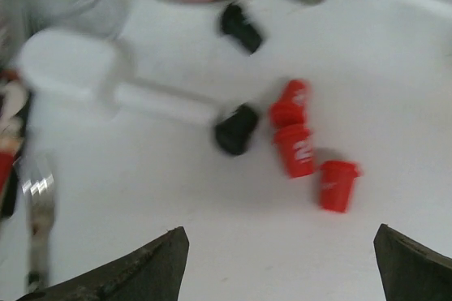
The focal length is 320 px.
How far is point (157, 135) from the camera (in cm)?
30.6
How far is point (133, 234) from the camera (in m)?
0.283
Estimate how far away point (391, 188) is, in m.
0.294
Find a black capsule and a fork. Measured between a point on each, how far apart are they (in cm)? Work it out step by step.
Black capsule: at (233, 132), depth ≈ 27.2 cm
Fork: at (36, 178), depth ≈ 28.9 cm
Gap in the image plane ≈ 18.6 cm
Depth gap = 28.9 - 27.2 = 1.7 cm
Total distance = √(gap in the image plane² + depth gap²) = √(18.6² + 1.7²) = 18.7 cm
